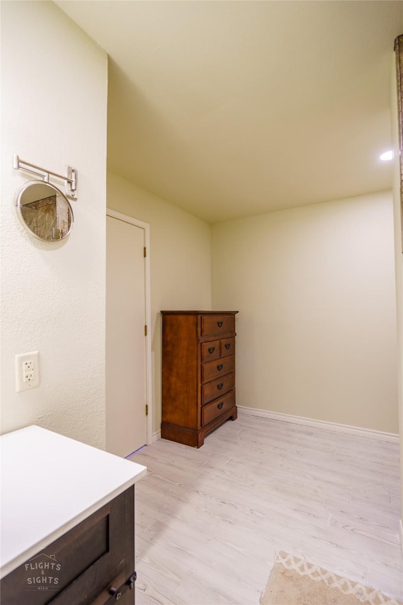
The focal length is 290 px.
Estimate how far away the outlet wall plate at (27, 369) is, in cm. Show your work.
Endpoints: (26, 353), (27, 389)
Real size ~ 12.8 cm
Apparent size = sqrt((27 - 26)**2 + (389 - 353)**2) = 36 px
Depth = focal length * real size / apparent size = 290 * 12.8 / 36 = 103.1 cm
